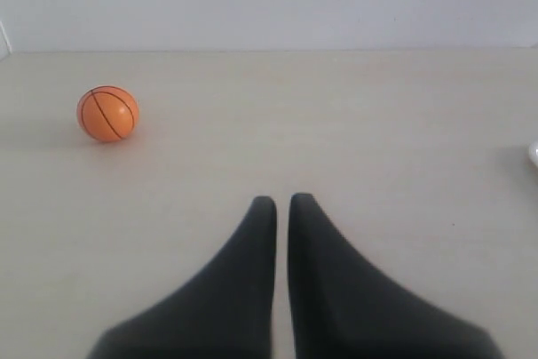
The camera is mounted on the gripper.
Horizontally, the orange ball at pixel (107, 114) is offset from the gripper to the left.
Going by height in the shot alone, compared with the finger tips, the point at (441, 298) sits lower.
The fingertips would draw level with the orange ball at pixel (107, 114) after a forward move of 33.4cm.
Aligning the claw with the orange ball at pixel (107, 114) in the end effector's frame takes 18.4cm to the left and 7.4cm down.
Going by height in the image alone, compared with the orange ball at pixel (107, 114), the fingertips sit lower.
